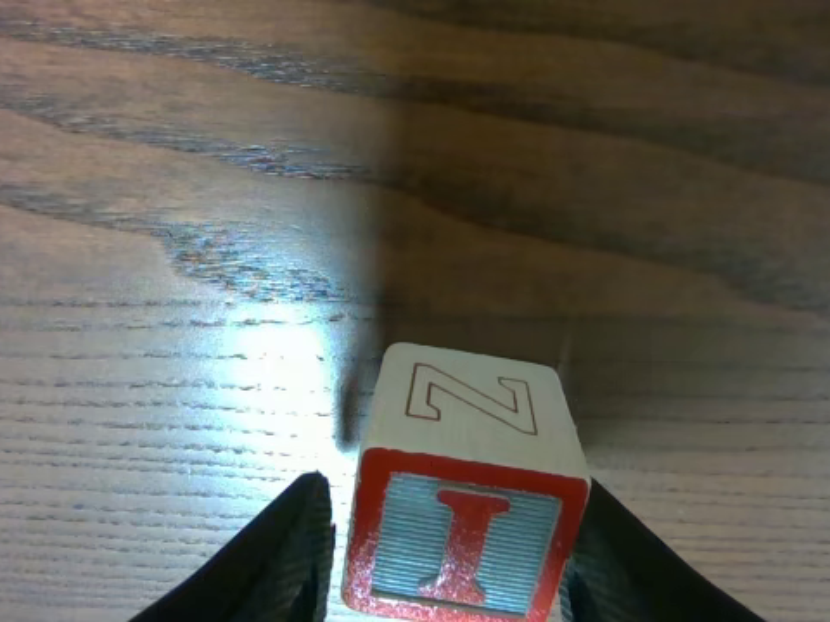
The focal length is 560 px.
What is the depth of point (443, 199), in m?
0.088
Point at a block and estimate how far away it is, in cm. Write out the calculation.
Position in the image: (472, 481)
Edges: (358, 474), (582, 507)
Span in pixels = sqrt((582 - 358)^2 + (507 - 474)^2) = 226 px
Actual span: about 3.0 cm
Depth = focal length * actual span / span in pixels = 560 * 3.0 / 226 = 7.4 cm
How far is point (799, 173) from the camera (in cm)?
8.5
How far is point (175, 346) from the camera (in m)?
0.100
